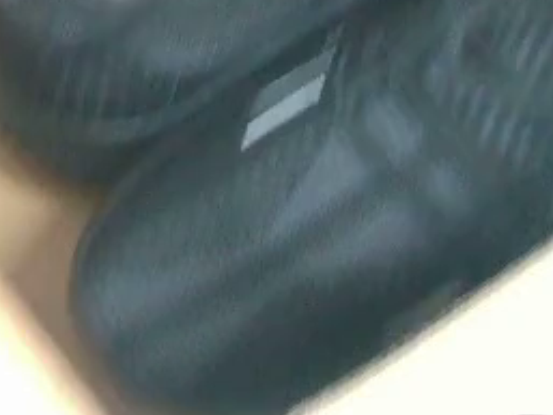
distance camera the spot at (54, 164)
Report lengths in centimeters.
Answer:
41.5cm
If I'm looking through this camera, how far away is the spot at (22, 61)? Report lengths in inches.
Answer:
15.0in
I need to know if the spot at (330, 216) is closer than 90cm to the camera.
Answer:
yes
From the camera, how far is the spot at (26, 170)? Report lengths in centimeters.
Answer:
42.8cm
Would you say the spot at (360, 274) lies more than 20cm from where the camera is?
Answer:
yes
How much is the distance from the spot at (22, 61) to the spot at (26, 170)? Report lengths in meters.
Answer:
0.056m
